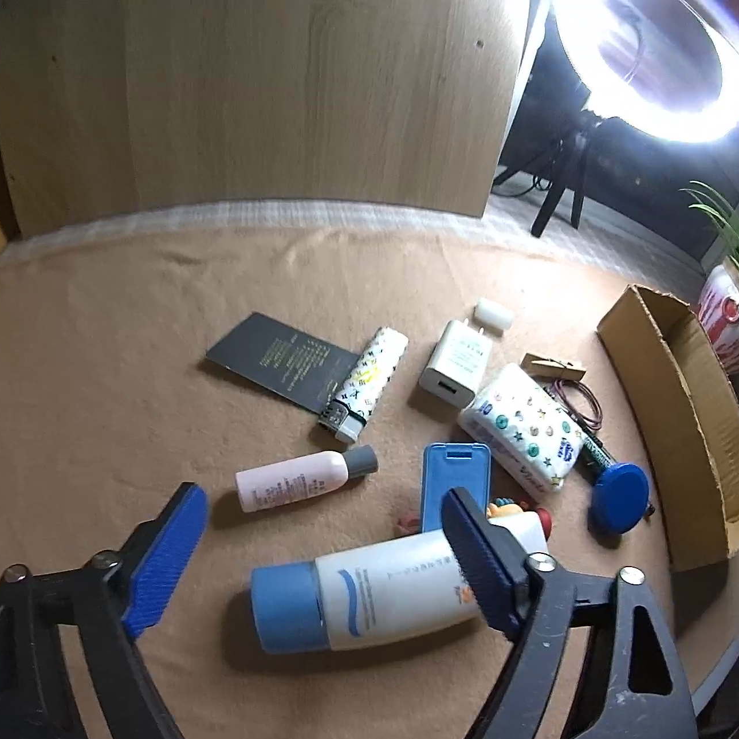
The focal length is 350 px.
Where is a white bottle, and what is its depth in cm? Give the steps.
Location: (275, 484)
Edge pixels: (238, 493), (377, 460)
Size in the image = sqrt((377 - 238)^2 + (493 - 460)^2) = 143 px
Real size: about 7.0 cm
Distance = focal length * real size / size in the image = 350 * 7.0 / 143 = 17.1 cm
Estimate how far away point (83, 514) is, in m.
0.15
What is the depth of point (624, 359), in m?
0.23
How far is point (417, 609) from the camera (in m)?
0.12
